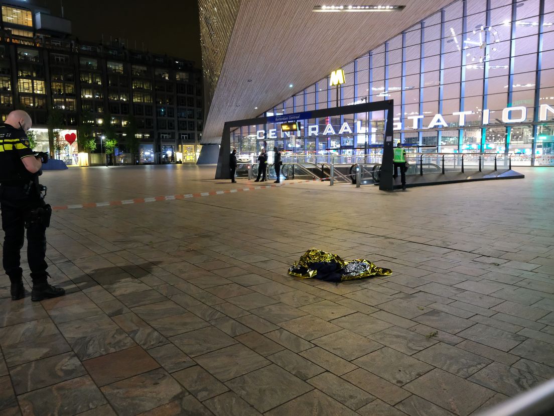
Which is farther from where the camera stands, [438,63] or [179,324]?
[438,63]

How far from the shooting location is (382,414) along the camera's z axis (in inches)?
92.0

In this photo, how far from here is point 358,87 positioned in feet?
125

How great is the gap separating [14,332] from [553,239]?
7.70 meters

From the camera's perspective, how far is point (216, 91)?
3725 cm

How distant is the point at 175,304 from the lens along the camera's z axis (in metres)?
4.13

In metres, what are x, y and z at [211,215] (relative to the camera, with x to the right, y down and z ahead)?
(-1.62, 0.19, 9.95)

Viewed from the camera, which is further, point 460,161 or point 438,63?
point 438,63

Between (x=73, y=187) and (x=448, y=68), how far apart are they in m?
28.2

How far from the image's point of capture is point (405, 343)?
3.22 m

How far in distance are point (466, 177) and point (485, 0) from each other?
1760cm

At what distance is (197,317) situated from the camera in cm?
379

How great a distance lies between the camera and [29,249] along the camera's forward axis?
4.34 metres

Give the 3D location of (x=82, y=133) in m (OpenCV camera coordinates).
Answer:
(-31.41, -11.96, 65.62)

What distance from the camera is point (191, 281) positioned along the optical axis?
4.88 meters

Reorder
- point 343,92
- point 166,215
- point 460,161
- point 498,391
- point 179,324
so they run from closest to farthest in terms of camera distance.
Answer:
point 498,391
point 179,324
point 166,215
point 460,161
point 343,92

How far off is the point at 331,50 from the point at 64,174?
2527 cm

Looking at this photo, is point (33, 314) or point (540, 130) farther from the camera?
point (540, 130)

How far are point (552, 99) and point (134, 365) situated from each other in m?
33.0

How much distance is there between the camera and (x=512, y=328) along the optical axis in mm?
3465

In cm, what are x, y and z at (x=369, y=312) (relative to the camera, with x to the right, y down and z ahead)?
(88, 100, 387)

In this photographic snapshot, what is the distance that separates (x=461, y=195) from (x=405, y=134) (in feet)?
75.2

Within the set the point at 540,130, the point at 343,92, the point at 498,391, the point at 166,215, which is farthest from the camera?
the point at 343,92
